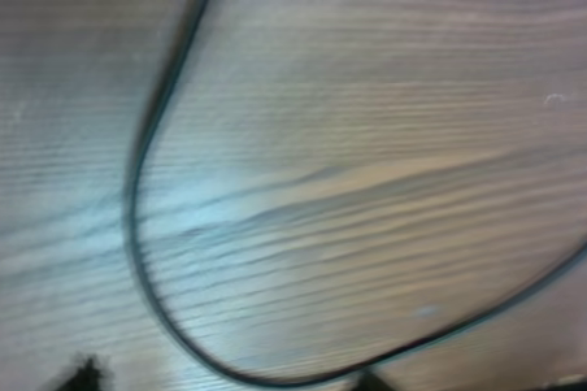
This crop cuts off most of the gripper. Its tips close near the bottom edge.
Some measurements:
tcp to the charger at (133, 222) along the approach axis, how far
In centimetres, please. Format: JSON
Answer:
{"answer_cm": 7.8}
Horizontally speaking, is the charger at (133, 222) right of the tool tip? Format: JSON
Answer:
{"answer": false}
